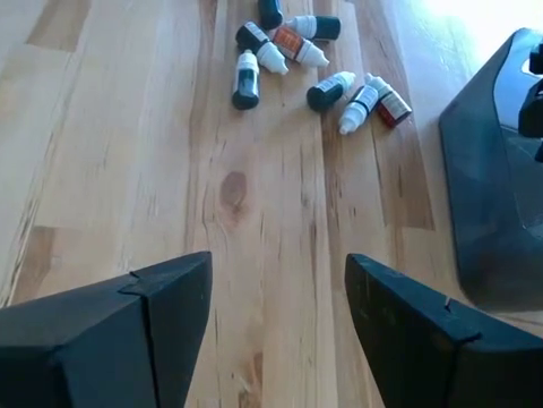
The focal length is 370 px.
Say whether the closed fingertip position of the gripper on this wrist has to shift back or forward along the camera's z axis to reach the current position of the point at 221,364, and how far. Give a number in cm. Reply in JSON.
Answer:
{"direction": "forward", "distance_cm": 8.4}

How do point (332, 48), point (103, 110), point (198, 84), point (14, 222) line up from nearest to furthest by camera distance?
point (14, 222) < point (103, 110) < point (198, 84) < point (332, 48)

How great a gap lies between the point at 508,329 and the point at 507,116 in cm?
24.7

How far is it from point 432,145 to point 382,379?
26.6cm

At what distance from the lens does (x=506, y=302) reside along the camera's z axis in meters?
0.24

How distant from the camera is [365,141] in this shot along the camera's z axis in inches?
11.45

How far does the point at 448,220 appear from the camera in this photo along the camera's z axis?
0.28 metres

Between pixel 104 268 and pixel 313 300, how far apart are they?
0.12 meters

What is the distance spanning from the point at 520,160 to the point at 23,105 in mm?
325

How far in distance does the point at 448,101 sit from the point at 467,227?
135 millimetres

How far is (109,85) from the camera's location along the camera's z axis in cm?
24.0

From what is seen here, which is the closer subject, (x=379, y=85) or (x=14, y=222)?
(x=14, y=222)

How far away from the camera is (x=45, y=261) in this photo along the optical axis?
0.19 meters

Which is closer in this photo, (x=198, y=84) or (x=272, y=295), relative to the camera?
(x=272, y=295)

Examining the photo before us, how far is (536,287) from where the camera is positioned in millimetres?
218

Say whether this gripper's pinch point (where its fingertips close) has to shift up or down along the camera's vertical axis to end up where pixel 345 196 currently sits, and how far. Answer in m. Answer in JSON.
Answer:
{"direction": "up", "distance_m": 0.024}

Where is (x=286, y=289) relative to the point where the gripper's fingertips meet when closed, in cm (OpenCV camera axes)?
(0.5, 3.3, 11.3)

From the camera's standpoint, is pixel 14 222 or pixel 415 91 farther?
pixel 415 91

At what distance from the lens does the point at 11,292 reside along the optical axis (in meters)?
0.18

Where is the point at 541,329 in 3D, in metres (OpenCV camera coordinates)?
(0.190, 0.088, 0.269)

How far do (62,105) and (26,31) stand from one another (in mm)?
66

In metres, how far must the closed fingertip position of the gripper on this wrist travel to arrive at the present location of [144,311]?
0.05

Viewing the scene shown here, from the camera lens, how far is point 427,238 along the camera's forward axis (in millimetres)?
271

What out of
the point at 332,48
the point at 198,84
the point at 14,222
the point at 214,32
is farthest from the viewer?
the point at 332,48

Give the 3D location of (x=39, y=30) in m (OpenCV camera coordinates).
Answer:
(-0.160, -0.120, 0.240)

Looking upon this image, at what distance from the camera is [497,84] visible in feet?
0.88

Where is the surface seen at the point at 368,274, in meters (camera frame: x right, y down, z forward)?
(0.023, 0.017, 0.090)
